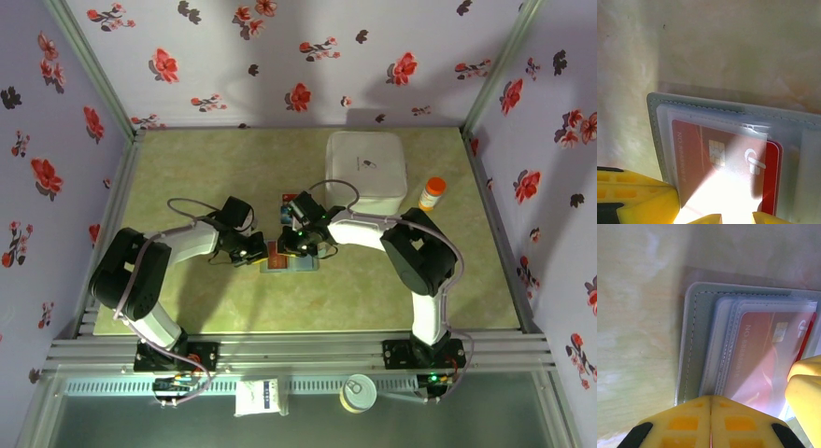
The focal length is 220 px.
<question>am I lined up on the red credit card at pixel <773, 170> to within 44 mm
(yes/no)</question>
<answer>Yes.</answer>
